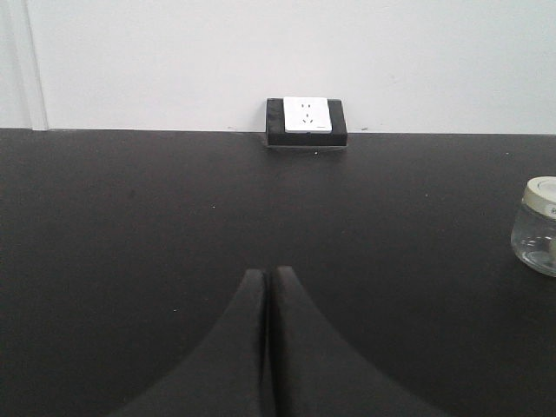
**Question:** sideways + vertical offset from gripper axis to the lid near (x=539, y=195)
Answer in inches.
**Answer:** Right by 10.1 in, down by 3.2 in.

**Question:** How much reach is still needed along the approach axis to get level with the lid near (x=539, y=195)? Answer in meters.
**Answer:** About 0.267 m.

